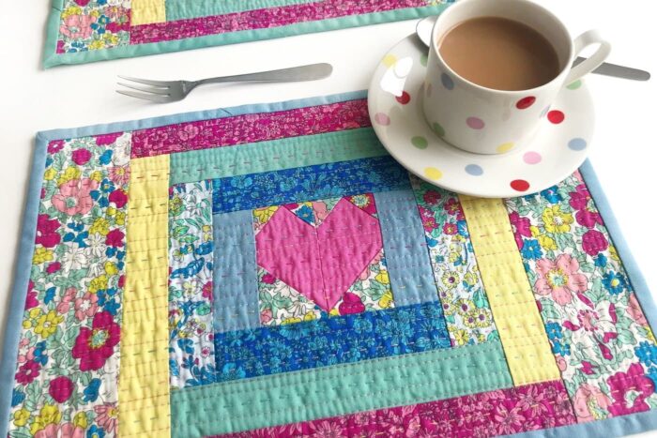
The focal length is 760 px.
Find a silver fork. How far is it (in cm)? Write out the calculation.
Position in the image: (186, 86)
Opposite edges: (116, 92), (332, 69)
Size in pixels = sqrt((332 - 116)**2 + (92 - 69)**2) = 217 px
Real size ~ 15.6 cm
Depth = focal length * real size / size in pixels = 760 * 15.6 / 217 = 54.6 cm
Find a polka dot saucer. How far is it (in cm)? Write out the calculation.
Position in the image: (469, 166)
Opposite edges: (368, 104), (582, 162)
Size in pixels = sqrt((582 - 368)**2 + (162 - 104)**2) = 222 px
Real size ~ 14.5 cm
Depth = focal length * real size / size in pixels = 760 * 14.5 / 222 = 49.6 cm
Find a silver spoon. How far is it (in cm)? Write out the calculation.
Position in the image: (601, 69)
Opposite edges: (415, 26), (649, 77)
Size in pixels = sqrt((649 - 415)**2 + (77 - 26)**2) = 239 px
Real size ~ 17.0 cm
Depth = focal length * real size / size in pixels = 760 * 17.0 / 239 = 54.1 cm
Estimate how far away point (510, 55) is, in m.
0.470
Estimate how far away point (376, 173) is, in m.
0.509
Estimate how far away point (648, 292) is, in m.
0.467
